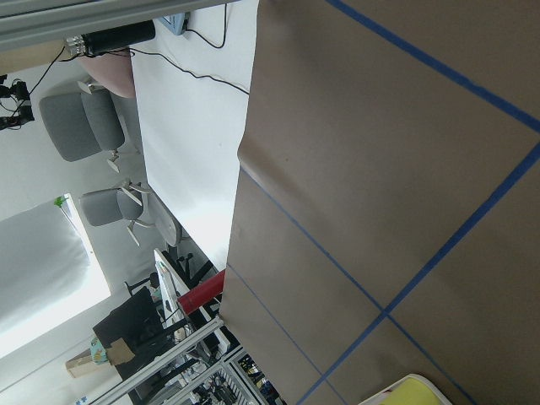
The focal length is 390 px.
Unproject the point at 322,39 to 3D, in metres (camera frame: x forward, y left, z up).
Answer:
(0.500, -0.066, 0.208)

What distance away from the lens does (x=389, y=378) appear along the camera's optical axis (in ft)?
2.42

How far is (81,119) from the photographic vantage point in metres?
2.58

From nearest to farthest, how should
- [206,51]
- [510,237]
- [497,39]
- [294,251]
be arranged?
[497,39], [510,237], [294,251], [206,51]

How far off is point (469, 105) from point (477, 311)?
0.894 feet

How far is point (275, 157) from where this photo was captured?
700mm

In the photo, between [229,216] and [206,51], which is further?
[229,216]

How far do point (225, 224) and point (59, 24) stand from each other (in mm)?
936

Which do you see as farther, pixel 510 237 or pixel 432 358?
pixel 432 358

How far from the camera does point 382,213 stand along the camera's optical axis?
55.8 cm

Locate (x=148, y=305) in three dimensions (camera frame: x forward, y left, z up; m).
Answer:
(2.106, 0.664, -0.565)

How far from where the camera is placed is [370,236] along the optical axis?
599mm

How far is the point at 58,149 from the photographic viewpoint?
8.428 ft

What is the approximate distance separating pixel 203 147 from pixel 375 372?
0.75 metres

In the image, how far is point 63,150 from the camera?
2583mm

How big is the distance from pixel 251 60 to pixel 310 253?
0.41 m

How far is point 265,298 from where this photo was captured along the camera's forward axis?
102.4cm

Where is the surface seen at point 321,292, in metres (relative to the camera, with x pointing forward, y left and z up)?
(0.790, -0.101, -0.185)

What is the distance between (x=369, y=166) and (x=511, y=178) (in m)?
0.18

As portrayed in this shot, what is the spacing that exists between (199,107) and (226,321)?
29.60 inches

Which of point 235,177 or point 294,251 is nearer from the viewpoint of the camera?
point 294,251

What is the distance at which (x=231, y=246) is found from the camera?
104.9 cm

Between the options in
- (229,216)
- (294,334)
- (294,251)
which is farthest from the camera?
(229,216)
